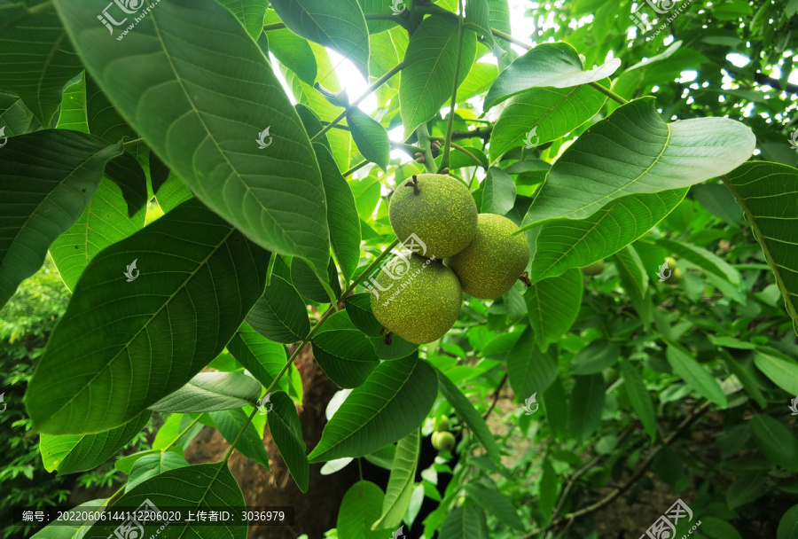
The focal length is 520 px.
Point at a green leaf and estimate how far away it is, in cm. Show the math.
Position in the image: (143, 315)
Edge pixels: (36, 425), (238, 233)
Apparent span = √((238 - 36)² + (425 - 233)²) = 279 px
True span ≈ 9.8 cm
Depth = focal length × true span / apparent span = 520 × 9.8 / 279 = 18.3 cm
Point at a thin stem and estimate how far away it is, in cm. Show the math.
Position in the image: (361, 98)
Edge pixels: (310, 141), (403, 62)
Apparent span = √((403 - 310)² + (141 - 62)²) = 122 px
True span ≈ 6.7 cm
Depth = focal length × true span / apparent span = 520 × 6.7 / 122 = 28.6 cm
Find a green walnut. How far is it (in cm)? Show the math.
Position in the image: (416, 298)
Edge pixels: (371, 280), (457, 315)
Apparent span = √((457 - 371)² + (315 - 280)²) = 93 px
True span ≈ 4.4 cm
Depth = focal length × true span / apparent span = 520 × 4.4 / 93 = 24.6 cm
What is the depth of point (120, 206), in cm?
24.1
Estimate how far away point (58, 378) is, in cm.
16.9
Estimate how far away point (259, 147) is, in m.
0.157
